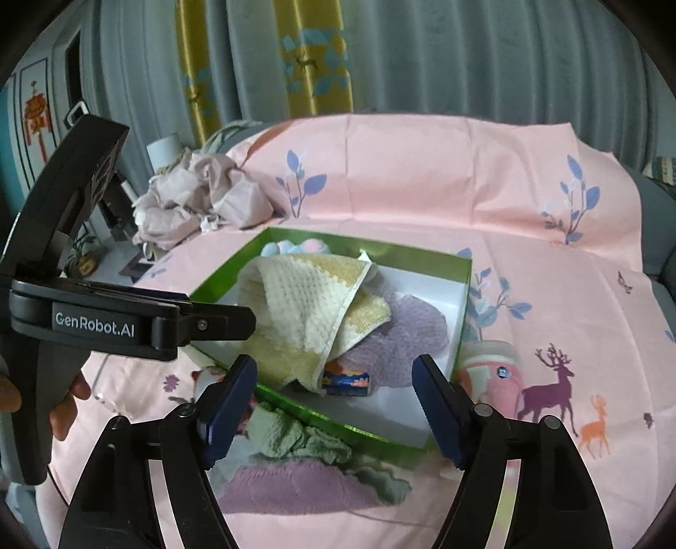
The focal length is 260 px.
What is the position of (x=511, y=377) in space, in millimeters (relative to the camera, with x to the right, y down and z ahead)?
(132, 67, 156)

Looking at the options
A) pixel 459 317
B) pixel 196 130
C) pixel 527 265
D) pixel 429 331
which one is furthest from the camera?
pixel 196 130

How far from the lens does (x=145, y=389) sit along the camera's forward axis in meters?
0.244

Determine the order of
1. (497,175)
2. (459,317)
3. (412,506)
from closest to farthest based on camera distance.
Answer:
(412,506)
(459,317)
(497,175)

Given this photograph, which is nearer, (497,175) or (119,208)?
(497,175)

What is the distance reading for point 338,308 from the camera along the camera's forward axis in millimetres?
218

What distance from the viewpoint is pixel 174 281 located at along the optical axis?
1.301 ft

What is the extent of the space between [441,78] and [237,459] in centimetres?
103.4

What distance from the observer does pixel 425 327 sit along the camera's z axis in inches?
8.82

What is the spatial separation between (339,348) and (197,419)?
160 millimetres

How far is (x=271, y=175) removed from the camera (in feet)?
1.712

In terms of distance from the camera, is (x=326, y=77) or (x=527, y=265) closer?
(x=527, y=265)

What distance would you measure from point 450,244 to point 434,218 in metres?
0.111

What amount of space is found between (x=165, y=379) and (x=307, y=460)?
215mm

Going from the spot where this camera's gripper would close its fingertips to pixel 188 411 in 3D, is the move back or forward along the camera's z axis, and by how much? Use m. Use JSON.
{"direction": "back", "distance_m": 0.060}

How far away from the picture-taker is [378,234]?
42.9cm

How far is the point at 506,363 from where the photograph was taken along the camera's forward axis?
163 millimetres

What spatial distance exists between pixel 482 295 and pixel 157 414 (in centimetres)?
41.8

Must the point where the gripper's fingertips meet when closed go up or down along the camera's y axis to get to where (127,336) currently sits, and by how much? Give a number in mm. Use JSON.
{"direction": "up", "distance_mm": 20}

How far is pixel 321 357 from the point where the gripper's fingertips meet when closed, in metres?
0.068

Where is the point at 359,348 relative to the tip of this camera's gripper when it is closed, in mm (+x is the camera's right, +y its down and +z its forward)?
(19, 14, 89)

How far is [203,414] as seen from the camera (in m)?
0.069

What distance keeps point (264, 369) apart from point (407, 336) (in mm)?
128

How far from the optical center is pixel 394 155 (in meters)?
0.440

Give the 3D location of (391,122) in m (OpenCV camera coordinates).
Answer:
(0.112, -0.333, 0.436)

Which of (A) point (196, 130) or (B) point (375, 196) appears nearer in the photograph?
(B) point (375, 196)

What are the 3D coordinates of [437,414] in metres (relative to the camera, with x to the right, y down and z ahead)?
(0.037, 0.045, 0.081)
